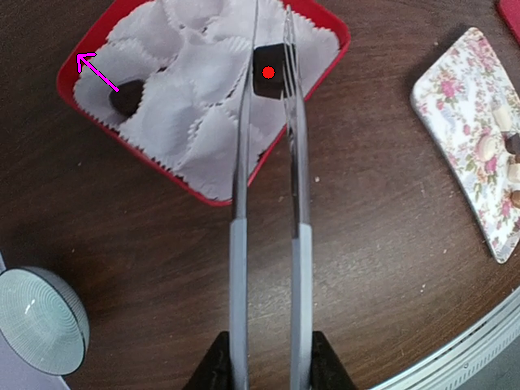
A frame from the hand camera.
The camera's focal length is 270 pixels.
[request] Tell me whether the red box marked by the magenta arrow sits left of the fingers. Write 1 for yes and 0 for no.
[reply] 1
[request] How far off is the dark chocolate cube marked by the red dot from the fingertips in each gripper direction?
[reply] Your fingertips get to the dark chocolate cube marked by the red dot if you move the hand 0.1 cm to the left, 9.3 cm up and 5.6 cm forward.
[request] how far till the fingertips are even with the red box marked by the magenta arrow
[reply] The remaining forward travel before the fingers are even with the red box marked by the magenta arrow is 13.8 cm.
